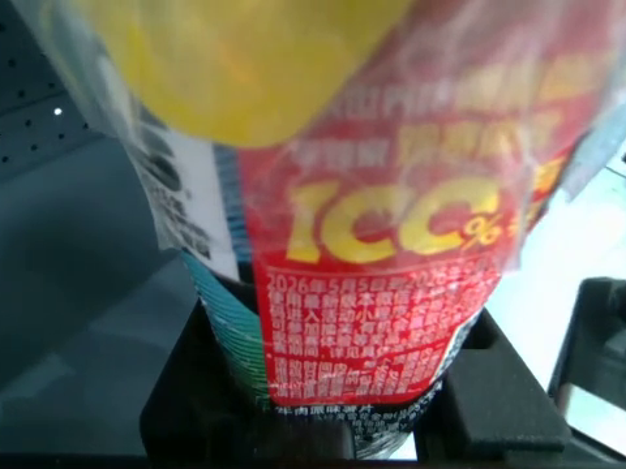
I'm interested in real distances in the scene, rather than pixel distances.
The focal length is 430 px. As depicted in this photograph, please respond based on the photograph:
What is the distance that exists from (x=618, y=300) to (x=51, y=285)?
1.686 ft

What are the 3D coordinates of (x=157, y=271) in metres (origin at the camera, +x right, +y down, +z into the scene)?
(-0.113, 0.027, 0.303)

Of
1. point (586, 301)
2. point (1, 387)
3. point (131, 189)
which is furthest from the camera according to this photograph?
point (586, 301)

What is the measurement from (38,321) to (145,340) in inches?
2.55

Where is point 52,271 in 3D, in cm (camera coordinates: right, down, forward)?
(-17.5, 2.5, 27.7)

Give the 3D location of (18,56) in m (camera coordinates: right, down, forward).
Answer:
(-0.209, -0.126, 0.291)

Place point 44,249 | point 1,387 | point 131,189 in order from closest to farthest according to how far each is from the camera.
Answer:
1. point 1,387
2. point 44,249
3. point 131,189

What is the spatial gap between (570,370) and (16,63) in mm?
535

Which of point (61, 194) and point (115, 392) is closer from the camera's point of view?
point (115, 392)

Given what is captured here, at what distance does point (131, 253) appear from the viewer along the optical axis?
307mm

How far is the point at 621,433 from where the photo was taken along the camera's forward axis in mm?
372

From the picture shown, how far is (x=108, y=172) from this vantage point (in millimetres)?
354

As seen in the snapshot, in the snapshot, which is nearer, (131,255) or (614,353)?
(131,255)

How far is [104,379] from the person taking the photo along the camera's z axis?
24.1cm

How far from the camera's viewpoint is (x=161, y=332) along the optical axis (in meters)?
0.273

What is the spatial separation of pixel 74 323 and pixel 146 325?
4.3 cm

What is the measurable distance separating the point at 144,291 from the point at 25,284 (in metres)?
0.073

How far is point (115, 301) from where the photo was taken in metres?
0.277

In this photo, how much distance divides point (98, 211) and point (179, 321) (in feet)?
0.379

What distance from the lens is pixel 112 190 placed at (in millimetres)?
342

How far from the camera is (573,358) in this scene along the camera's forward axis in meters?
0.423

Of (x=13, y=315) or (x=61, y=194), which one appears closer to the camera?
(x=13, y=315)

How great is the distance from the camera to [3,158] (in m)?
0.313
